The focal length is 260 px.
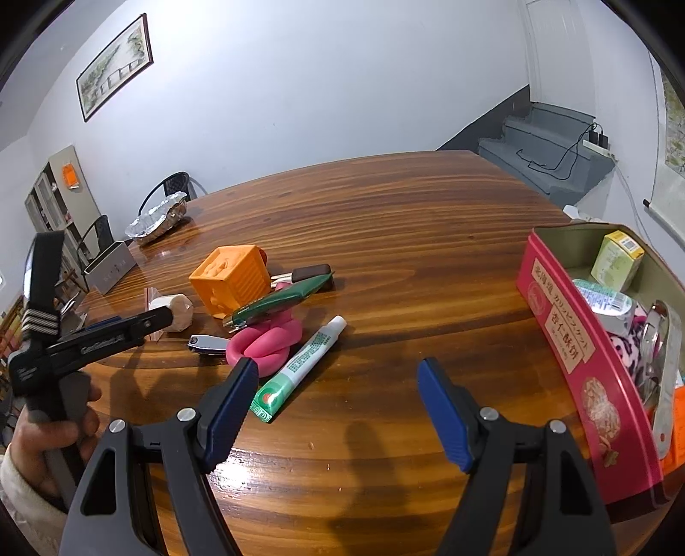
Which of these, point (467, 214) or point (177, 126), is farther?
point (177, 126)

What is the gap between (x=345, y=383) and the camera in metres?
0.17

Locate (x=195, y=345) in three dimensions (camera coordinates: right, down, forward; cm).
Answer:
(-12.6, 4.7, 20.7)

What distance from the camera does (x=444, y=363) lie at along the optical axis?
0.557 ft

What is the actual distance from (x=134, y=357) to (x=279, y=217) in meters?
0.31

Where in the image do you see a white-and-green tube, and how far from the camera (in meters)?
[300, 368], 0.177 meters

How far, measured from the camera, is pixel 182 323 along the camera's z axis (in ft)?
0.78

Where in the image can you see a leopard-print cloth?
[629, 347]

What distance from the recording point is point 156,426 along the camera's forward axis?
0.06 m

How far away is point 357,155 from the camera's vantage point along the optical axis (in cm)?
164.8

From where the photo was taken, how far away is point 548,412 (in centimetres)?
11.8

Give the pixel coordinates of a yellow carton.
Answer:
(617, 261)

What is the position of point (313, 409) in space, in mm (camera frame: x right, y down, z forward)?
(-16, 79, 163)

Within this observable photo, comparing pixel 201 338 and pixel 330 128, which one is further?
pixel 330 128

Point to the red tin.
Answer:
(574, 342)

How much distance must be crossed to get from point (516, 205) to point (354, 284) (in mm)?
299

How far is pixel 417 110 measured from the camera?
1377 mm

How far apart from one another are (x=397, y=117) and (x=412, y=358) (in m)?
1.77

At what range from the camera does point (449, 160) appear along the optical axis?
20.45 inches

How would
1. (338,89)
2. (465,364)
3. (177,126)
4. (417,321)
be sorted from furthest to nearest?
(177,126)
(338,89)
(417,321)
(465,364)

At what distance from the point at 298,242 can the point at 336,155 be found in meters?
1.59

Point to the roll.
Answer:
[176,312]
